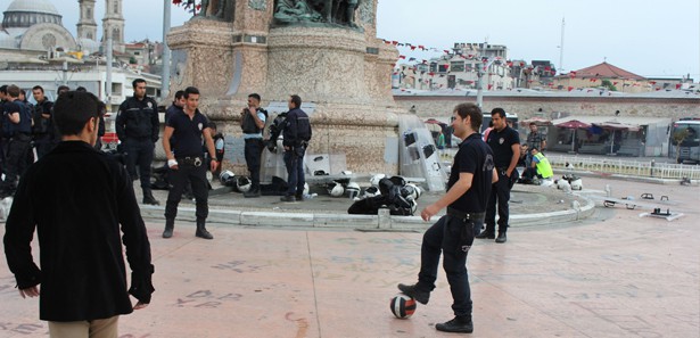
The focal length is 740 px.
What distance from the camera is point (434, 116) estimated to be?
56.5m

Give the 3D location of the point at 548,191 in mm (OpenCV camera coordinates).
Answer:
(3874, 445, 14539)

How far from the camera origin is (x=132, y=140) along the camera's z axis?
918 centimetres

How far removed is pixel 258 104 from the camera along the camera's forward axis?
35.0 ft

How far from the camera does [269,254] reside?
6984 mm

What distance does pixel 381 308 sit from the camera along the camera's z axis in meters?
5.25

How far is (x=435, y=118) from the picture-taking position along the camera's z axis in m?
54.8

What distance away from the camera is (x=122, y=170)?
3090 mm

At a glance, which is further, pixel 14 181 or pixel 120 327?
pixel 14 181

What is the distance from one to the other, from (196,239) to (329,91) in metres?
5.08

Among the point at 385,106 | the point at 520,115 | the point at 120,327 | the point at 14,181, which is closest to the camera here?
the point at 120,327

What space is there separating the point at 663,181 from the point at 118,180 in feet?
70.5

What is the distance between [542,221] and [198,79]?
613 centimetres

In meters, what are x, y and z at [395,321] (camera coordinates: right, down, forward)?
(0.30, 1.02, 4.96)

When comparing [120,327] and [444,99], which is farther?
[444,99]

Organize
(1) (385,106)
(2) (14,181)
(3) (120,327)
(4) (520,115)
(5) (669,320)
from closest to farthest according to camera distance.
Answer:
(3) (120,327) → (5) (669,320) → (2) (14,181) → (1) (385,106) → (4) (520,115)

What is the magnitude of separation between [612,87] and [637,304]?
2510 inches

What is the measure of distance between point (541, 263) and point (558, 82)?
6712 cm

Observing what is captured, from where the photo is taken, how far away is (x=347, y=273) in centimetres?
633

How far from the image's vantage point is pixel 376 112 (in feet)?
40.0

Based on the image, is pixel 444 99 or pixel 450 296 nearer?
pixel 450 296

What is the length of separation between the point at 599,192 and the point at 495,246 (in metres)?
8.25

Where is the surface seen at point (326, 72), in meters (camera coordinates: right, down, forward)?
(-0.39, -1.58, 12.13)
